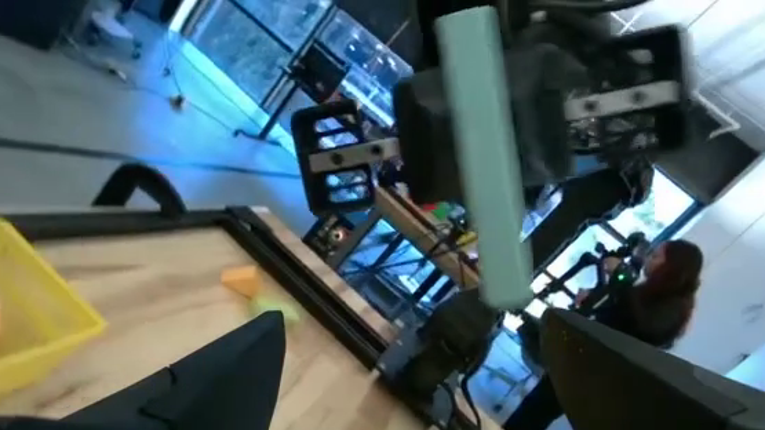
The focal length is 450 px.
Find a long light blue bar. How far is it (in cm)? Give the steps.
Position in the image: (467, 29)
Endpoints: (459, 163), (517, 155)
Apparent size = √((517 − 459)² + (163 − 155)²) = 59 px
Physical size ≈ 1.8 cm
Distance from the camera = focal length × physical size / apparent size = 450 × 1.8 / 59 = 13.7 cm
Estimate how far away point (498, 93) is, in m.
0.14
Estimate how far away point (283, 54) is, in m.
4.74
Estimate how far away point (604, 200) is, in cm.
51.4
